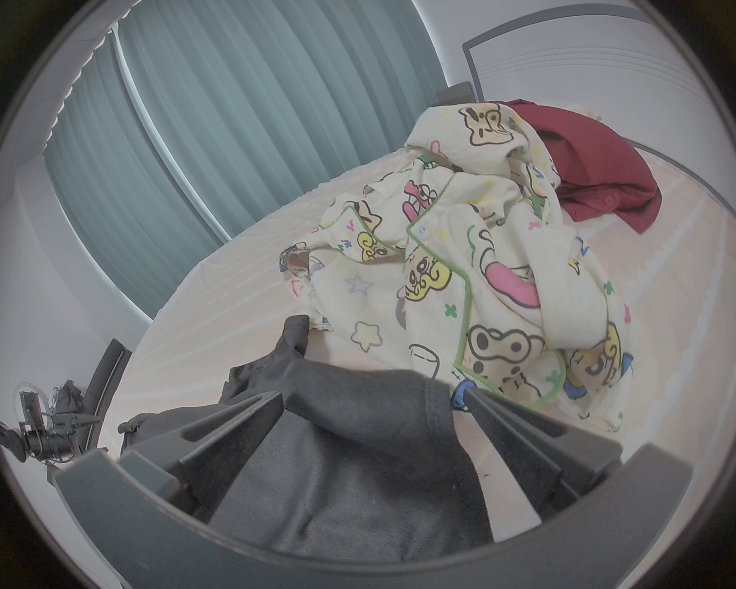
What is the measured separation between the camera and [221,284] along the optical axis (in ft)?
1.51

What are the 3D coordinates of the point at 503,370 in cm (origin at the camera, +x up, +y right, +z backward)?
(-3.4, 6.1, -7.5)

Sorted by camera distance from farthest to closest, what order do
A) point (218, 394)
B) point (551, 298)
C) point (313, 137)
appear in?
point (313, 137) → point (218, 394) → point (551, 298)

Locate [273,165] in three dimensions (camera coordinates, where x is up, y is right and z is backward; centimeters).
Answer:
(79.4, -57.8, -102.3)

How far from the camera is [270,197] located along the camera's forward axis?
1.14 meters

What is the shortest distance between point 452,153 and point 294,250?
0.17 metres

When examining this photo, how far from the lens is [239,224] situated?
1.20 meters

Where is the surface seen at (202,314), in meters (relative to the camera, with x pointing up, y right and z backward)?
(-0.046, -0.384, -0.379)

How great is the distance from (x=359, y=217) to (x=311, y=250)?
5.8 centimetres

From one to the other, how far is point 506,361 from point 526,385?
0.63 inches

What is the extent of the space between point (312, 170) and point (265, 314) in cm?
117.7

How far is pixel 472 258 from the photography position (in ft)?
0.30

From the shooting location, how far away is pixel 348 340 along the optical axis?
0.14m

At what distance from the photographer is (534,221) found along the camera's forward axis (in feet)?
0.25

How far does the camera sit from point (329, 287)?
15.8cm

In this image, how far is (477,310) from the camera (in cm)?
8.4

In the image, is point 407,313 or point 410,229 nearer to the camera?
point 407,313

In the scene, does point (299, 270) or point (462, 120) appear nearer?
point (462, 120)

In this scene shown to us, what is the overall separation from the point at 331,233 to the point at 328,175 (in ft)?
3.91

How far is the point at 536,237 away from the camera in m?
0.07

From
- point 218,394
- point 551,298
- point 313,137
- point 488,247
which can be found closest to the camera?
point 551,298

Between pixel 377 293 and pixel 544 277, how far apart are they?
112 millimetres

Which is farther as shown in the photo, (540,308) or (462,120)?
(462,120)
